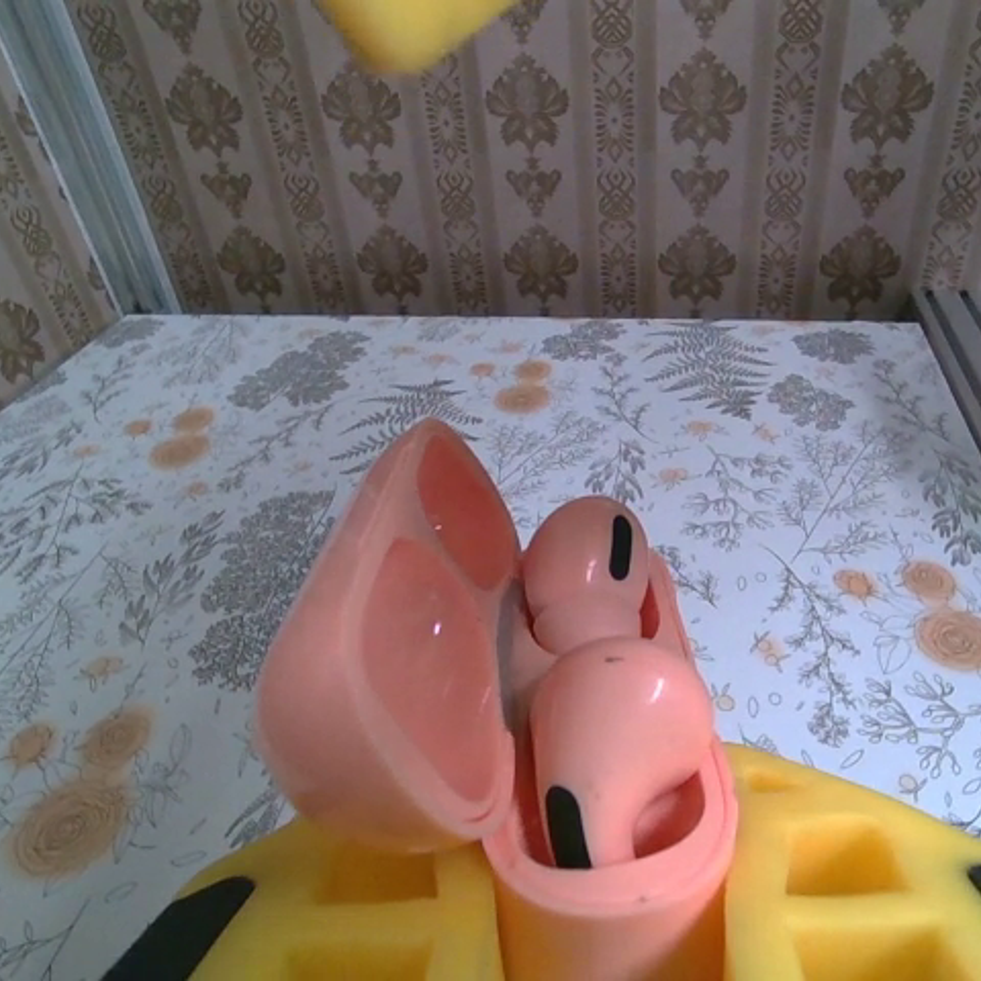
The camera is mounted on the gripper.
1. How far should the jaws open to grab the earbud at <622, 724>? Give it in inches.
0.6 in
